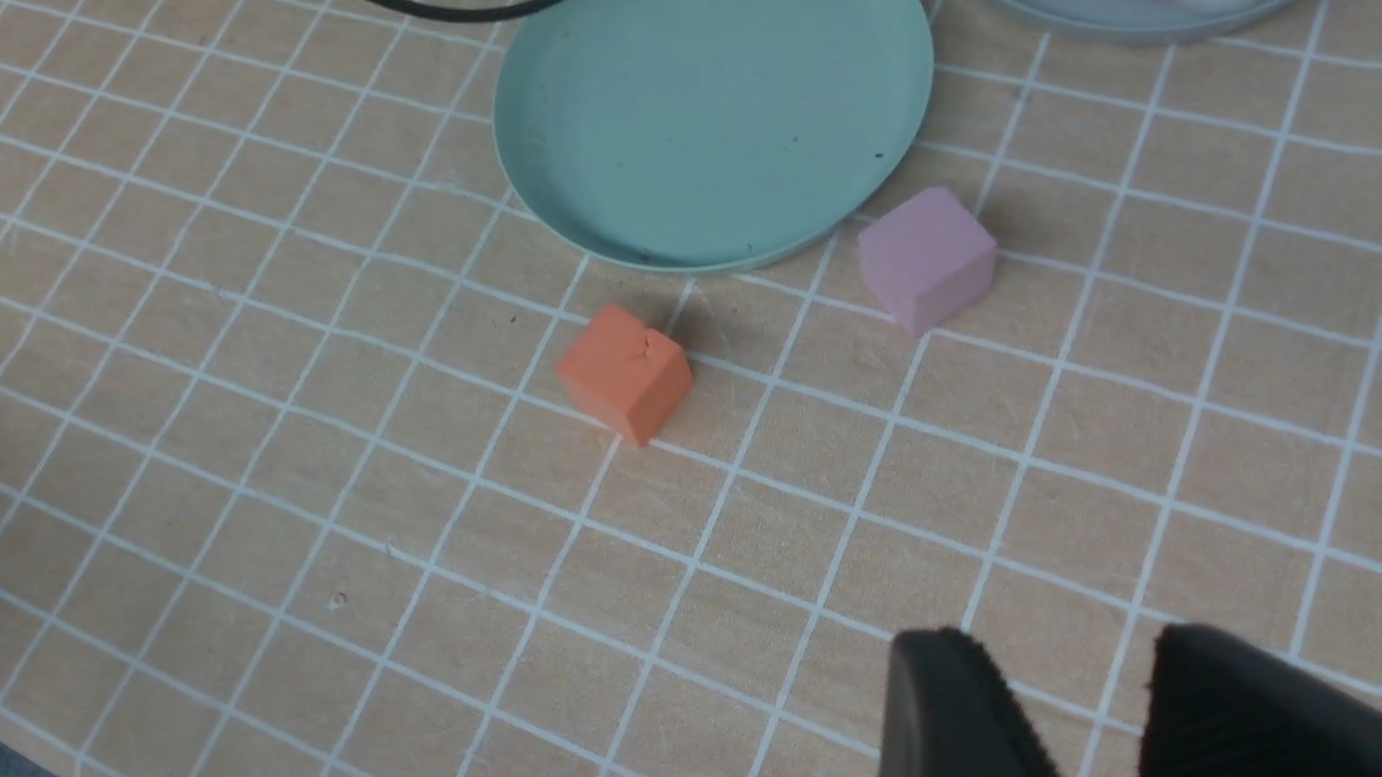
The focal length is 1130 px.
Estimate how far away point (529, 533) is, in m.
0.450
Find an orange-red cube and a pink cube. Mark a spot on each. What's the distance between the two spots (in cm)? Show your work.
Orange-red cube: at (621, 369), depth ≈ 42.8 cm
Pink cube: at (927, 250), depth ≈ 41.6 cm
Difference across the image ≈ 11.9 cm
Depth difference = 42.8 - 41.6 = 1.2 cm
Total distance = √(difference across the image² + depth difference²) = √(11.9² + 1.2²) = 12.0 cm
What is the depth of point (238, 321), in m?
0.525
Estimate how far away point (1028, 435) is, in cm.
41.7
